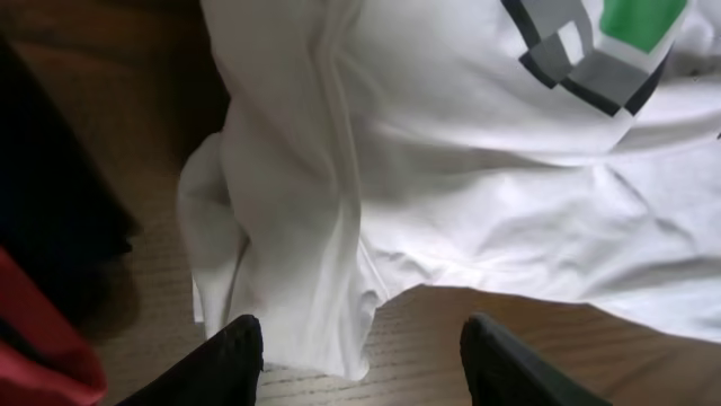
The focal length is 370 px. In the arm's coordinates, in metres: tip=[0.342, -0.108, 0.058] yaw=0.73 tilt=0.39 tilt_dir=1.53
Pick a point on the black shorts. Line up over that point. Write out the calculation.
Black shorts: at (45, 169)
Where the gripper would land: (321, 260)
Offset right in the image ~ -0.092 m
Offset up in the image ~ 0.038 m
Image right, in the arm's axes = (cos(yaw), sin(yaw)) = (cos(0.73), sin(0.73)) = (0.745, 0.667)
Image up, in the arm's axes = (-sin(yaw), cos(yaw)) = (-0.667, 0.745)
Move = offset right * image right + offset up * image up = -0.092 * (0.745, 0.667) + 0.038 * (-0.667, 0.745) = (-0.094, -0.033) m
Goal = tip + move = (0.342, -0.108) + (-0.094, -0.033) = (0.248, -0.141) m
Distance to move = sqrt((-0.094)**2 + (-0.033)**2) = 0.100 m
Lined up already (within 0.02 m)? 0.100 >= 0.02, so no
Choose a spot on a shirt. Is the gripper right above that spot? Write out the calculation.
Shirt: at (305, 259)
Where the gripper would land: (321, 260)
Offset right in the image ~ -0.007 m
Offset up in the image ~ 0.001 m
Image right, in the arm's axes = (cos(yaw), sin(yaw)) = (cos(0.73), sin(0.73)) = (0.745, 0.667)
Image up, in the arm's axes = (-sin(yaw), cos(yaw)) = (-0.667, 0.745)
Move = offset right * image right + offset up * image up = -0.007 * (0.745, 0.667) + 0.001 * (-0.667, 0.745) = (-0.006, -0.004) m
Goal = tip + move = (0.342, -0.108) + (-0.006, -0.004) = (0.336, -0.112) m
Distance to move = sqrt((-0.006)**2 + (-0.004)**2) = 0.007 m
Lined up (within 0.02 m)? 0.007 < 0.02, so yes
